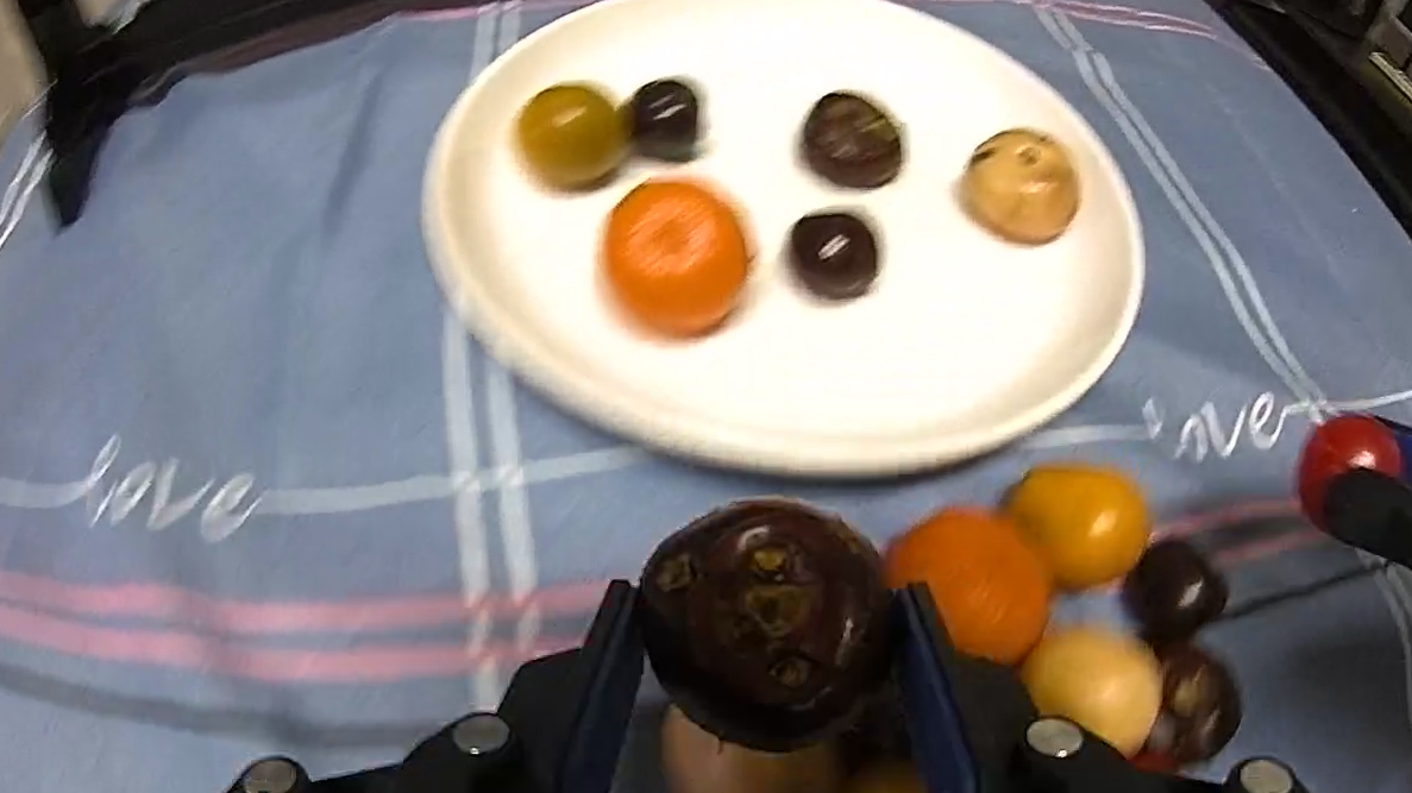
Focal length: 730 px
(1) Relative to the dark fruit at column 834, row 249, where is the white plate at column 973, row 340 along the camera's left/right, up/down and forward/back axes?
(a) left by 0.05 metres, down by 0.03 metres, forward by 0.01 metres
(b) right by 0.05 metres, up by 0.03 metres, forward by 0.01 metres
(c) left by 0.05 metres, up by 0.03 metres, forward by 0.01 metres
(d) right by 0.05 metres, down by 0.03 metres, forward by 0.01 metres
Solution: d
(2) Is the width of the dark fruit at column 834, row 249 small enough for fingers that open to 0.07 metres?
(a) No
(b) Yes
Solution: b
